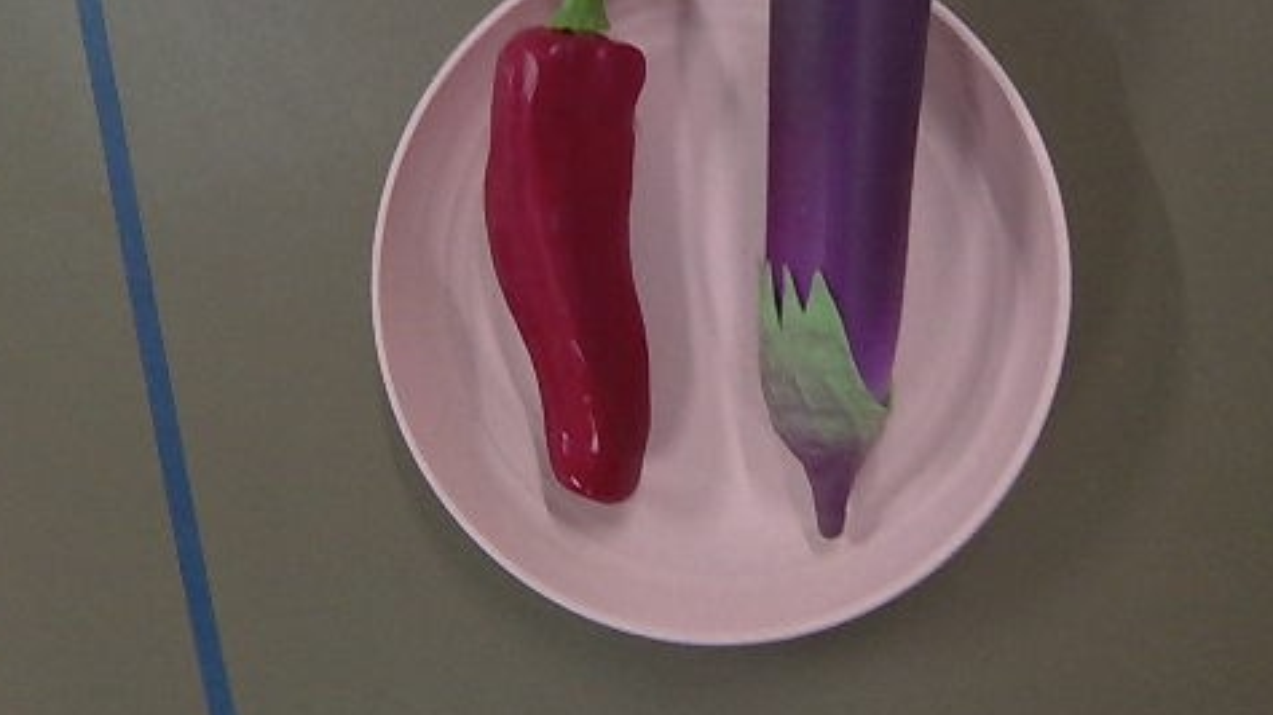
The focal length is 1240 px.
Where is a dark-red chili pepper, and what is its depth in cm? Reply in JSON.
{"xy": [566, 84], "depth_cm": 33.1}
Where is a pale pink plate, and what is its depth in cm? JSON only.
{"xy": [708, 558], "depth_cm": 35.1}
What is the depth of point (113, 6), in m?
0.444
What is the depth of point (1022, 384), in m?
0.321
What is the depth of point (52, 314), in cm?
44.9
